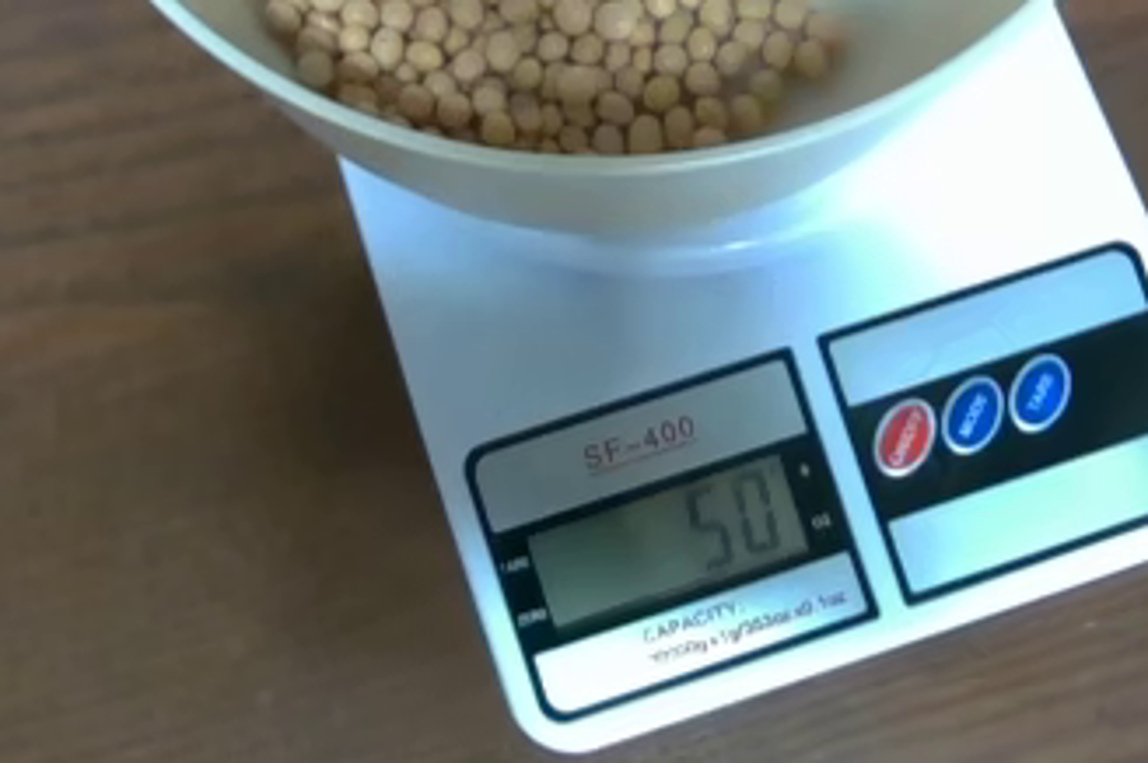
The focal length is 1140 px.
**Is the display too wide for the fingers, given they open to 3 cm?**
No.

**Holding the camera still, in which sideways direction must the scale at (813, 428) be moved to be centred in the image?**
Left.

**What 3D move in camera directions (left/right, up/down, forward/back) takes the scale at (813, 428) to the position of the display at (694, 533)?**
2.3 cm left, 2.0 cm down, 0.2 cm back.

